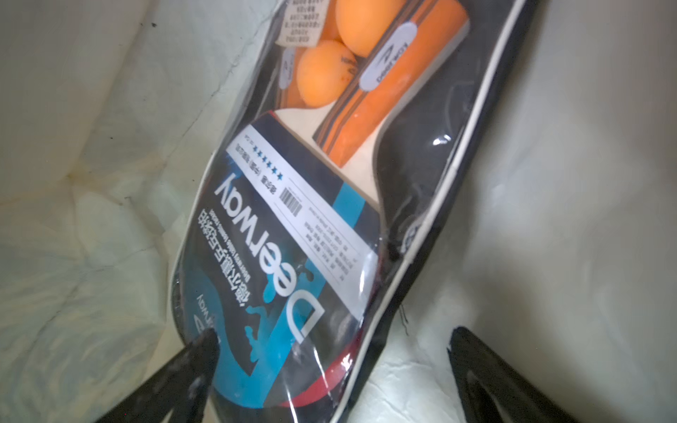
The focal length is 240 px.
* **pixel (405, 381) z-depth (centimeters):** 12
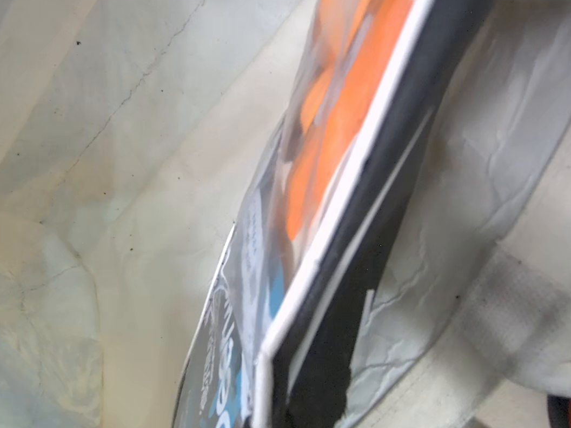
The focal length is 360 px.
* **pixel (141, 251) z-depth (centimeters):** 33
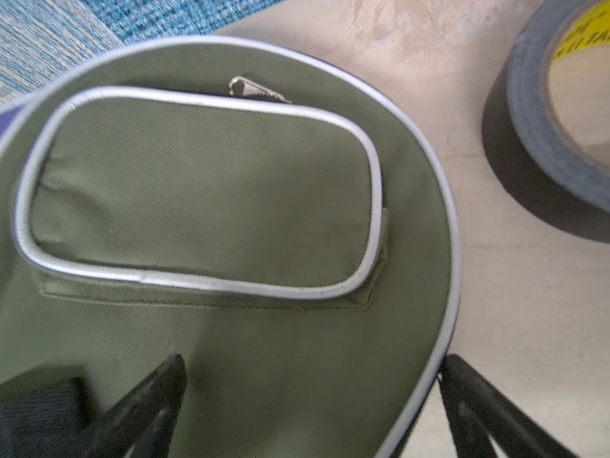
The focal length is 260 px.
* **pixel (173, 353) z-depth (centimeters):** 10
